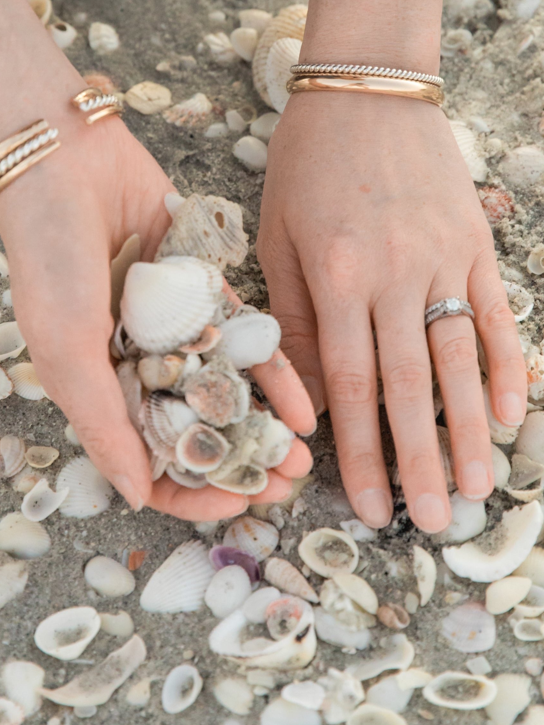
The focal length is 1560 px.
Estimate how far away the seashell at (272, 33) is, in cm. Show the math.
Edge pixels: (298, 4), (271, 108)
Physical size ≈ 4.5 cm
Size in the image = √((298 - 271)² + (108 - 4)²) = 107 px
Depth = focal length · physical size / size in the image = 1560 · 4.5 / 107 = 65.6 cm
